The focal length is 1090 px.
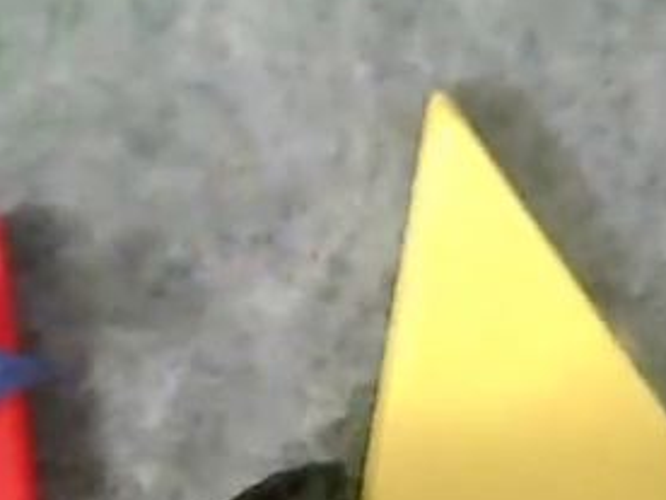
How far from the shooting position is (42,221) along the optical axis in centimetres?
9.9

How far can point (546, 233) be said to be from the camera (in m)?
0.098

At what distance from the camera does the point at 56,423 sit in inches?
4.18

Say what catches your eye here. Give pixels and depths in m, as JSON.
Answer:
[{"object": "yellow triangle", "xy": [520, 469], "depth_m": 0.102}]

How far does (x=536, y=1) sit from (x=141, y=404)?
51mm

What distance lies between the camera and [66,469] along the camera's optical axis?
10.8cm

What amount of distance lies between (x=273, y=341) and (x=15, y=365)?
0.074 ft

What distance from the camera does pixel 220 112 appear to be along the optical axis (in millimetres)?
94

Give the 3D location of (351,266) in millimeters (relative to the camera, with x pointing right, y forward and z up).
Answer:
(2, 99, -2)

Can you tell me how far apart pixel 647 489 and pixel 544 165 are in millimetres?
33

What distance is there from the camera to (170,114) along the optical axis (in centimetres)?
9.5

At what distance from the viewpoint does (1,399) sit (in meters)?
0.095

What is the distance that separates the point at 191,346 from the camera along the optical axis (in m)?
0.102

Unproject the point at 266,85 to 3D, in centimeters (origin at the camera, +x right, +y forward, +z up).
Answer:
(-0.6, 9.4, 1.4)

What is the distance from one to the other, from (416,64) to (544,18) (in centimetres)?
1.1
